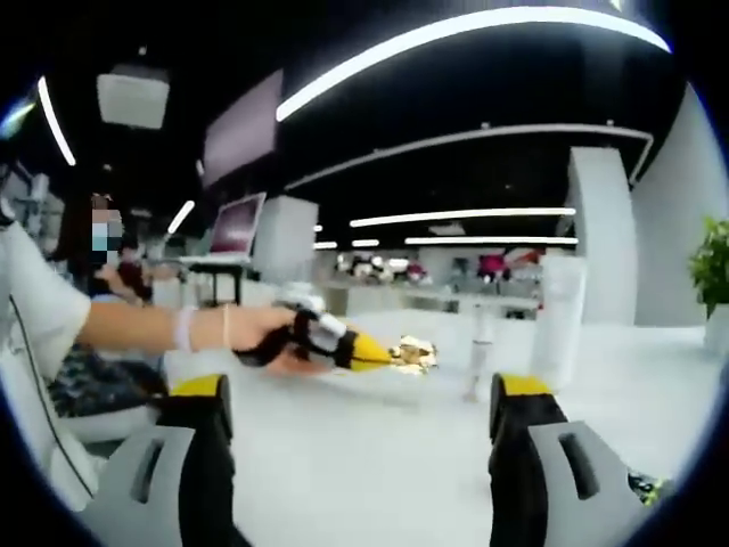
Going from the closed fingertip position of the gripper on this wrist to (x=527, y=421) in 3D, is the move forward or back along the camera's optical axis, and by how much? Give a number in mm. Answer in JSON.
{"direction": "back", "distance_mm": 69}

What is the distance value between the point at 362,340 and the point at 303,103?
7.909 ft

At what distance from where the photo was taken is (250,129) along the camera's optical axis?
69.4 centimetres

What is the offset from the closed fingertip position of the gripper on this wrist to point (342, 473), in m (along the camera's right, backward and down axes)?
(-0.027, -0.010, 0.100)

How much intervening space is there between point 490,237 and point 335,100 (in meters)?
4.388

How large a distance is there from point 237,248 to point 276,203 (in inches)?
172.08

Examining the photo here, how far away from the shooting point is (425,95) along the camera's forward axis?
199.3 cm

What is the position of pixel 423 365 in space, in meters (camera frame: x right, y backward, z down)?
(0.068, -0.250, 0.104)

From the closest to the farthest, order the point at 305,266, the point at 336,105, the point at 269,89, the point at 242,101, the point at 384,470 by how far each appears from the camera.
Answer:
the point at 384,470
the point at 269,89
the point at 242,101
the point at 336,105
the point at 305,266

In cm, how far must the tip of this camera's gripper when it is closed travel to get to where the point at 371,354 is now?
13.2

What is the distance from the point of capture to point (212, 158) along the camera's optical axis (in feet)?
2.832

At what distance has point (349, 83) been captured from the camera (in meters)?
2.000

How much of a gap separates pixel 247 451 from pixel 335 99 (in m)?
3.031

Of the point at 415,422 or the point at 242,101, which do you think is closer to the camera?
the point at 415,422

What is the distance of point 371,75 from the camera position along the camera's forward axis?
72.92 inches

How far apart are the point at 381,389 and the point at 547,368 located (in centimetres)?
21.9

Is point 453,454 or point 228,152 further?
point 228,152

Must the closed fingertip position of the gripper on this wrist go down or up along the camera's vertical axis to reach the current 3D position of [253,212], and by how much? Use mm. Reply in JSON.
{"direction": "up", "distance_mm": 263}

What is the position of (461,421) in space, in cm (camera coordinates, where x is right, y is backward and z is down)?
(11.0, -21.5, 16.6)

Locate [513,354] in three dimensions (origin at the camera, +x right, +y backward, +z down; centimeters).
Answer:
(33.5, -44.1, 18.5)

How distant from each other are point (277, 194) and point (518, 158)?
4.568m

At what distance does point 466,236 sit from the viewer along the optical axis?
5.297 meters

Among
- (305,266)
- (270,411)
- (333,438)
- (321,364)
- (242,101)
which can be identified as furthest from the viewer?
(305,266)

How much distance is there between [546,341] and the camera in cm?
20.8

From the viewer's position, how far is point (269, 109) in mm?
631

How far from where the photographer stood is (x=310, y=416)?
22.3cm

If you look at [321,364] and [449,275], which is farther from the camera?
[449,275]
